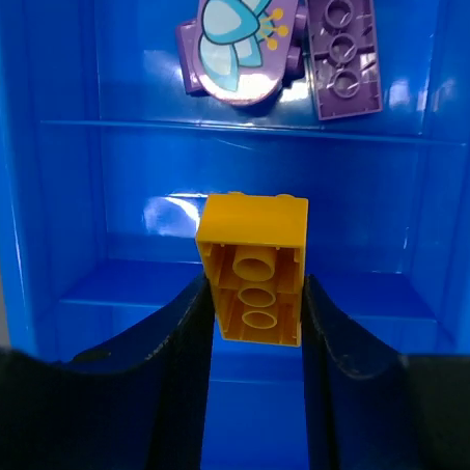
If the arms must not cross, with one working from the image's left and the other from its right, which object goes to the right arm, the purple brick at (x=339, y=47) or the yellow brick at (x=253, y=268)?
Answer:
The purple brick
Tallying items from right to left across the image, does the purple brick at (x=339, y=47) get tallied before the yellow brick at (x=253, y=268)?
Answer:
Yes
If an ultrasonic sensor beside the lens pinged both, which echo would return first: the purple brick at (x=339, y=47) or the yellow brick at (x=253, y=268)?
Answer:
The yellow brick
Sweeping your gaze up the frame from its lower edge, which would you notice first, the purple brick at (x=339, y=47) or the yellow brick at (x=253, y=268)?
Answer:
The yellow brick
